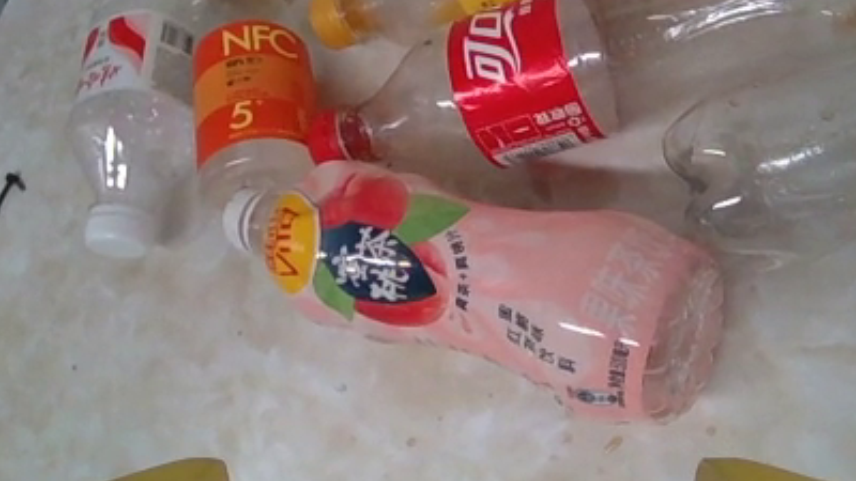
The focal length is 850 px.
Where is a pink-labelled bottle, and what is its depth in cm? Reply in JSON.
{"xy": [598, 306], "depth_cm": 24.8}
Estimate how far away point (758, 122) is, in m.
0.26
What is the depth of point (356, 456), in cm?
34.6
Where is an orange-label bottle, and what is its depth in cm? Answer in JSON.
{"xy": [251, 67], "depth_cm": 38.5}
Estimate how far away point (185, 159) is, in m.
0.45
